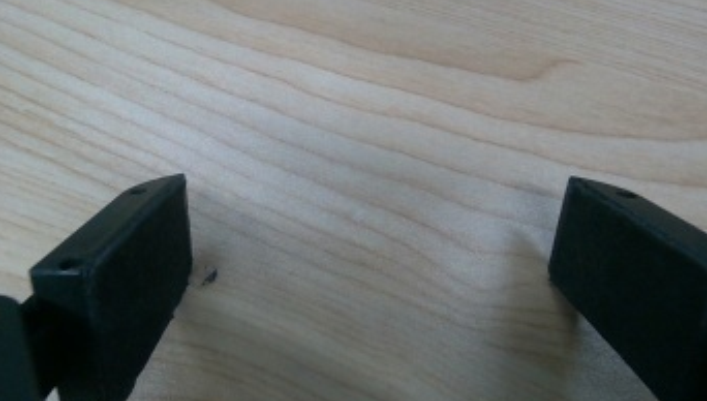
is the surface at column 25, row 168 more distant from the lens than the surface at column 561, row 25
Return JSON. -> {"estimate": false}
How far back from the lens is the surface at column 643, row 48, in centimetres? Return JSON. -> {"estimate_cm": 13.5}
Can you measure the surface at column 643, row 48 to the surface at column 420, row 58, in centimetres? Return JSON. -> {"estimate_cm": 6.7}
